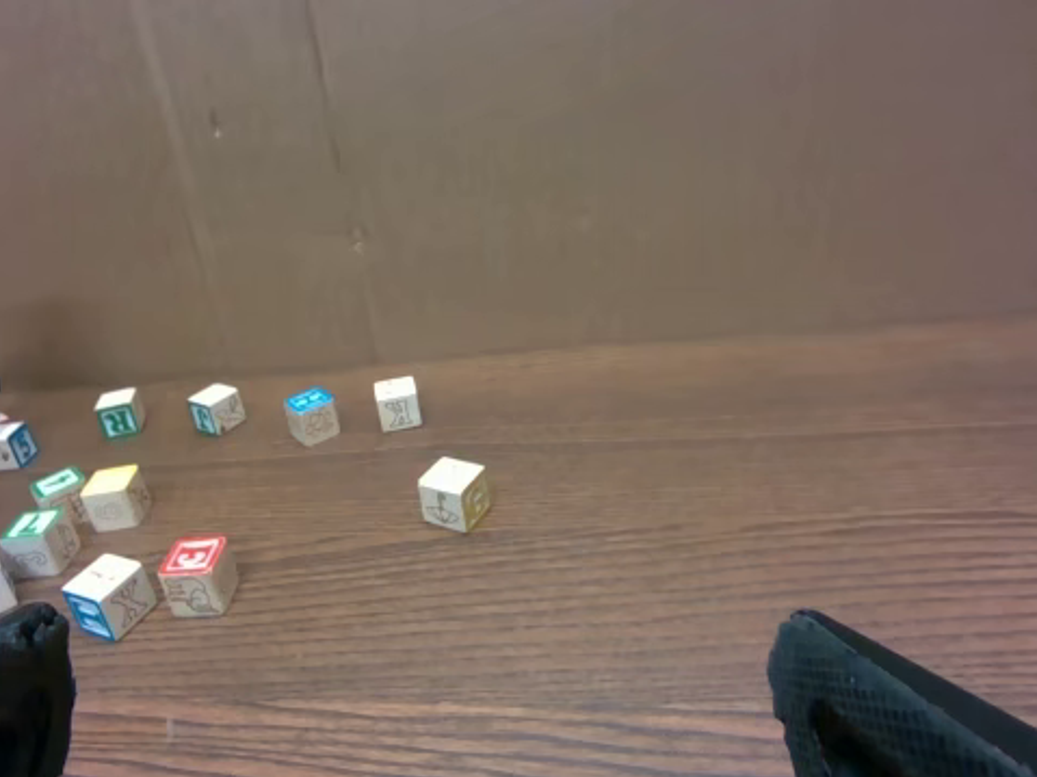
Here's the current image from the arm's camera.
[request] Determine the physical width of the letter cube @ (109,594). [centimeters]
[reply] Looks like 4 cm.
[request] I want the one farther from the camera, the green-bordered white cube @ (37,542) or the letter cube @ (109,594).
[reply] The green-bordered white cube.
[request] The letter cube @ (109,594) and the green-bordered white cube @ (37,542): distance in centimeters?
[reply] Roughly 9 cm.
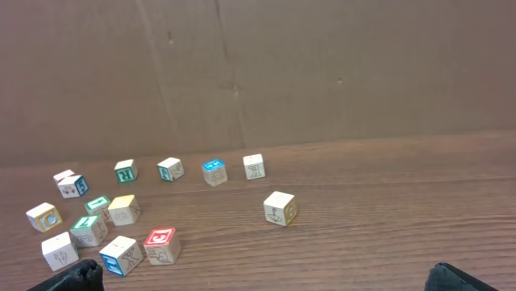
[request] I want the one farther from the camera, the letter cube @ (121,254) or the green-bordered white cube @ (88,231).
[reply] The green-bordered white cube.
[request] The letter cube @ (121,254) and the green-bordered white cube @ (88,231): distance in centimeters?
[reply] Roughly 9 cm.
